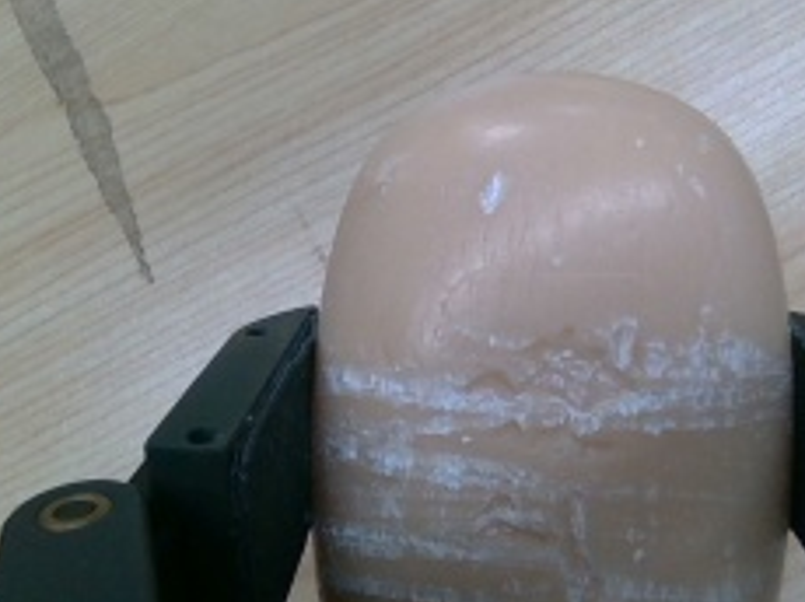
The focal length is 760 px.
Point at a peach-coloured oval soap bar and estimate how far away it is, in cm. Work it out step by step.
Pixel: (554, 348)
Edge pixels: (320, 425), (789, 425)
Apparent size = 789 - 320 = 469 px
Physical size ~ 4.8 cm
Depth = focal length * physical size / apparent size = 760 * 4.8 / 469 = 7.8 cm
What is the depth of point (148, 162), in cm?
16.4
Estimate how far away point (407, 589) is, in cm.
7.4
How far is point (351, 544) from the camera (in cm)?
7.6
